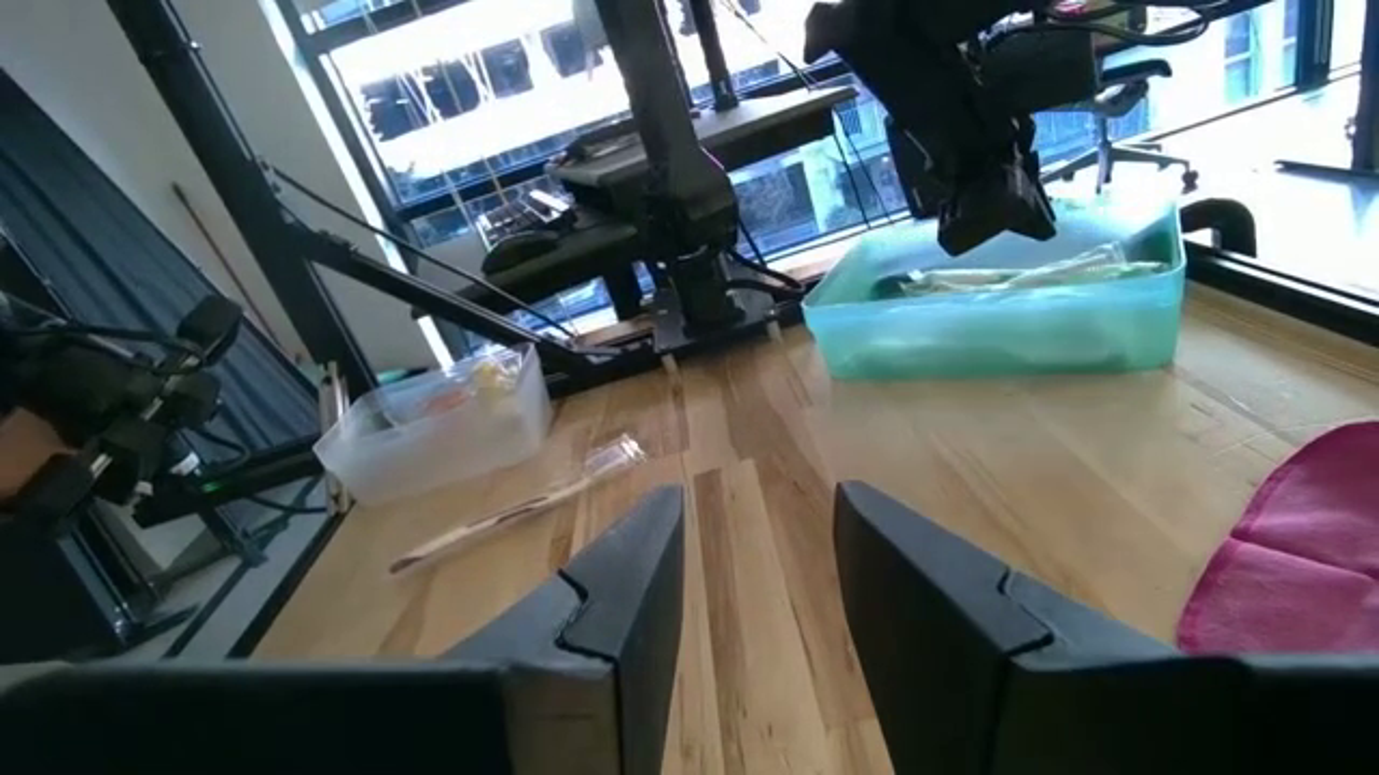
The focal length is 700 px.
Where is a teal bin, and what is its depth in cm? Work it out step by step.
Pixel: (1099, 326)
Endpoints: (808, 295), (1183, 282)
Apparent span = sqrt((1183 - 808)**2 + (295 - 282)**2) = 375 px
Physical span ~ 26.1 cm
Distance from the camera = focal length * physical span / apparent span = 700 * 26.1 / 375 = 48.7 cm
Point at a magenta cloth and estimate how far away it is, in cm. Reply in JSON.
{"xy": [1285, 595], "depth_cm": 27.7}
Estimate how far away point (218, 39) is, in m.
2.95
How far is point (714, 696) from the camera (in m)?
0.32
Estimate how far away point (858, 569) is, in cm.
9.2
